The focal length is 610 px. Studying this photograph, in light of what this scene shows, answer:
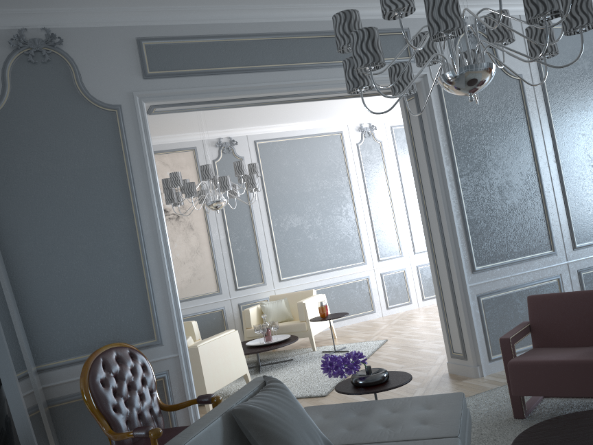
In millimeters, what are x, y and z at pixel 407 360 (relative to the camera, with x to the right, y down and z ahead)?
(979, 1216, 5376)

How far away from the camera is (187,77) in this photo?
3.80 m

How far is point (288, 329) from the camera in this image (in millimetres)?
6650

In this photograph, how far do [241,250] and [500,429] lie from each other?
4.76m

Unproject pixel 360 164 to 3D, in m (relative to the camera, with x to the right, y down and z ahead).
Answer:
(0.88, -0.80, 8.37)

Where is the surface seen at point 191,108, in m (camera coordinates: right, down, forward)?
(-0.69, -0.75, 4.01)

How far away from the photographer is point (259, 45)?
4000 millimetres

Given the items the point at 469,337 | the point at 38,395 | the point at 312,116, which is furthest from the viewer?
the point at 312,116

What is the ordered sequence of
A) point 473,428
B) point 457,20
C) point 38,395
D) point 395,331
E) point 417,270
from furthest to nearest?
1. point 417,270
2. point 395,331
3. point 473,428
4. point 38,395
5. point 457,20

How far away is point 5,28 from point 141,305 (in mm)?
1738

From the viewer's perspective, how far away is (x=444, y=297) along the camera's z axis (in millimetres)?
4599

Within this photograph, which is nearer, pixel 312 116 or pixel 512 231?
pixel 512 231

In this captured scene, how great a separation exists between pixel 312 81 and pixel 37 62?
1.71 m

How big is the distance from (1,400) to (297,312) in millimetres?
4448

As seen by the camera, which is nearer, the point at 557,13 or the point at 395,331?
the point at 557,13

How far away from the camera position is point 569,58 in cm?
504

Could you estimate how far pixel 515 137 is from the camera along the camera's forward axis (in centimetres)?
474

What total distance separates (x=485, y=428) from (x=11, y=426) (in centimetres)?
251

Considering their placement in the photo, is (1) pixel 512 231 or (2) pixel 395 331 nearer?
(1) pixel 512 231

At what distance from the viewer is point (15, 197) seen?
335 cm

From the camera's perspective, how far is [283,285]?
25.5ft

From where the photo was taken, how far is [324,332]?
25.8 ft

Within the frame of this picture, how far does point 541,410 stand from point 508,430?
0.35 meters
